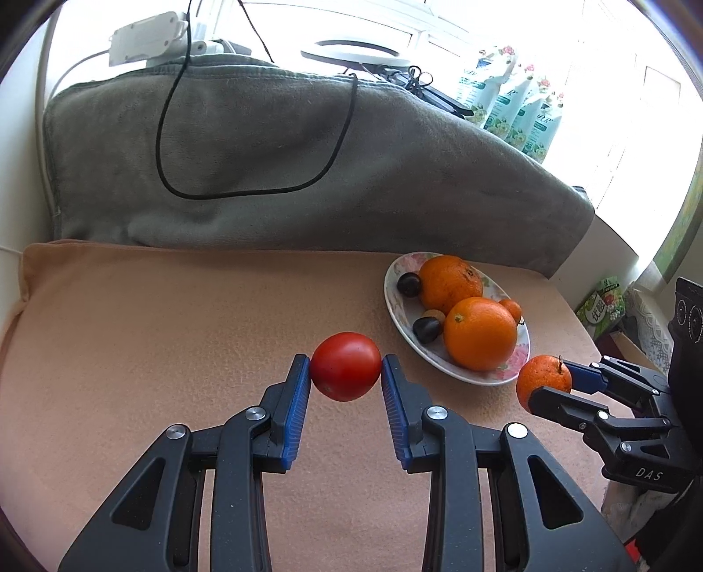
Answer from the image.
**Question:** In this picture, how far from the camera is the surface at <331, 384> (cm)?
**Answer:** Roughly 10.8 centimeters

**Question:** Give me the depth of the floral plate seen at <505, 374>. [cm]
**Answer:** Roughly 21.0 centimeters

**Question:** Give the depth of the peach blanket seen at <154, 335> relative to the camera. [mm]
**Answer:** Roughly 181 millimeters

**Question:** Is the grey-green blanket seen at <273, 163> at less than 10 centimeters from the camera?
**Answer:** No

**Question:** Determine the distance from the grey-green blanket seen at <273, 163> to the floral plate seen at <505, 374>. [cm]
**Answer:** Roughly 28.4 centimeters

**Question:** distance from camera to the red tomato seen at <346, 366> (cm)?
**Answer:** Roughly 10.8 centimeters

